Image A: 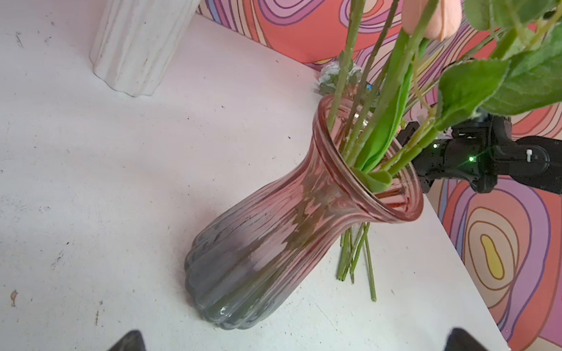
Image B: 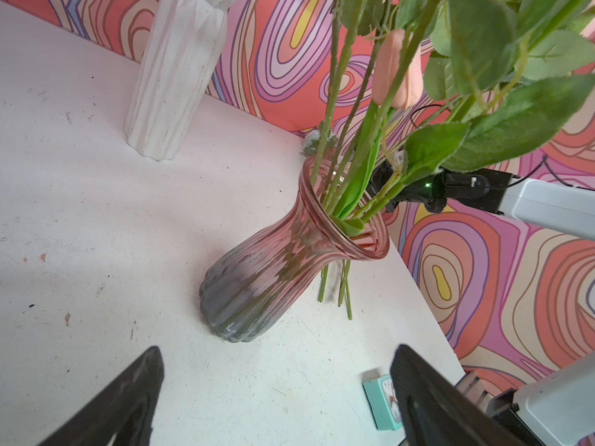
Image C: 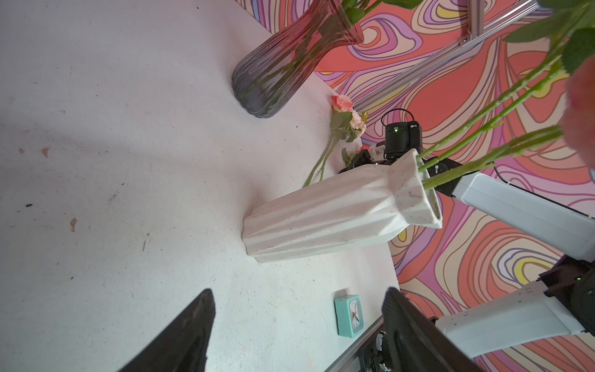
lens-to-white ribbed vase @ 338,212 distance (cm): 21
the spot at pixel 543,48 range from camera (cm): 59
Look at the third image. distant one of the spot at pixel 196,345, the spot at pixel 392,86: spot at pixel 392,86
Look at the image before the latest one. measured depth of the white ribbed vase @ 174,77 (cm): 29
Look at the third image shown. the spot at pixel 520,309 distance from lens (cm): 33
